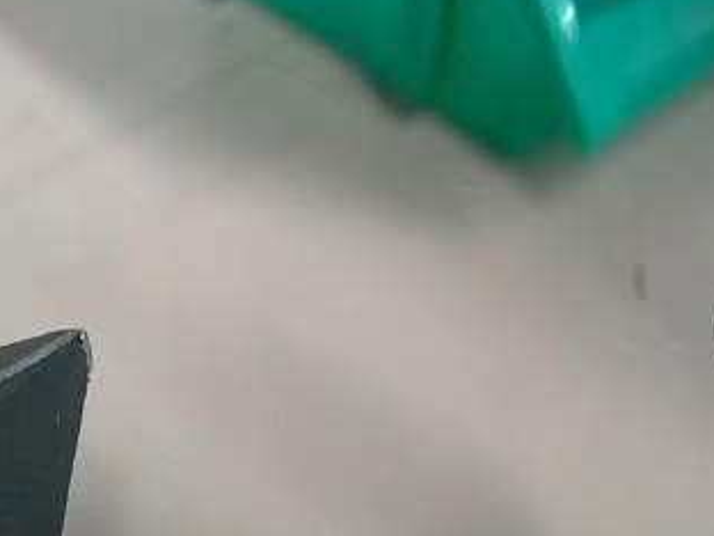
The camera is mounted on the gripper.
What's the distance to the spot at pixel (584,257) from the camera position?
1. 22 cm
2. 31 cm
1
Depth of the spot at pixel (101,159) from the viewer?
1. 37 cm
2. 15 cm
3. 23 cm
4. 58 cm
3
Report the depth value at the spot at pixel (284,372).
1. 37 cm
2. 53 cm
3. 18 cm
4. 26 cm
3
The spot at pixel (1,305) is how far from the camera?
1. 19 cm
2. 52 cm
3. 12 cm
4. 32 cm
1
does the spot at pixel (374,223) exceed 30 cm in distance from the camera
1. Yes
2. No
2
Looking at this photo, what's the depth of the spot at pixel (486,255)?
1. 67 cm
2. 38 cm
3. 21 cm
3
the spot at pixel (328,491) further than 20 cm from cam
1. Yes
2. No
2
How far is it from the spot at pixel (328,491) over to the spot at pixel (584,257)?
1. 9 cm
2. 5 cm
1
